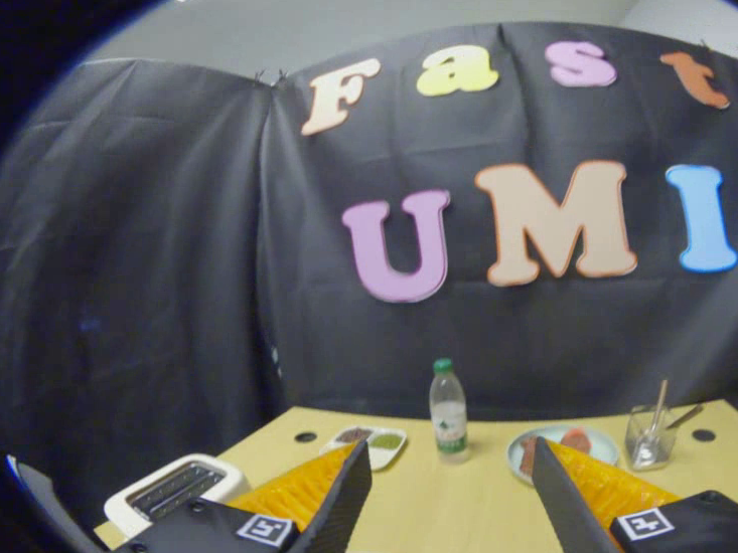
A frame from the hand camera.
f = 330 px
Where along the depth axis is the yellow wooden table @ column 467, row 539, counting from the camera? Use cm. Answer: approximately 29.4 centimeters
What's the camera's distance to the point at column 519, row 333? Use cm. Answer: approximately 73.8 centimeters
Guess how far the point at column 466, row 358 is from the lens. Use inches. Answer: approximately 31.5 inches
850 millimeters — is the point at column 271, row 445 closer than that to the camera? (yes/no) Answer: yes
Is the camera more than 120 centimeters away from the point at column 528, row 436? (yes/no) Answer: no
